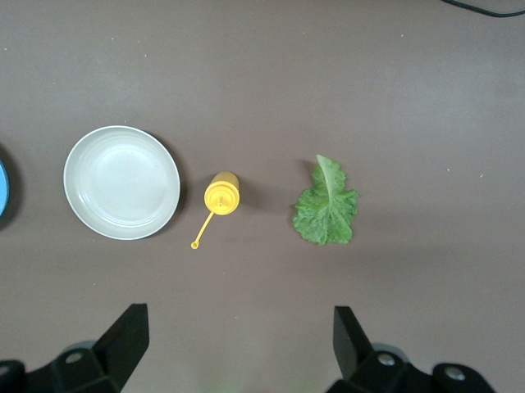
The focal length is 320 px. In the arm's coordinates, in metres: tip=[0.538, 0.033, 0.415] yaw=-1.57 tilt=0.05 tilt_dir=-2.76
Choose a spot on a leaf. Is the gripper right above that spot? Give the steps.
Leaf: pixel (326, 206)
Where the gripper would land: (252, 194)
Gap right in the image: about 0.132 m
Gap up in the image: about -0.020 m
Image right, in the arm's axes = (cos(yaw), sin(yaw)) = (cos(-1.57), sin(-1.57)) = (0.001, -1.000)
Image up, in the arm's axes = (-sin(yaw), cos(yaw)) = (1.000, 0.001)
Move = gap right * image right + gap up * image up = 0.132 * (0.001, -1.000) + (-0.020) * (1.000, 0.001) = (-0.020, -0.132) m
Target = tip + move = (0.538, 0.033) + (-0.020, -0.132) = (0.518, -0.099) m
Distance to move = sqrt((-0.020)^2 + (-0.132)^2) = 0.134 m
Lined up (within 0.02 m)? 0.134 >= 0.02, so no
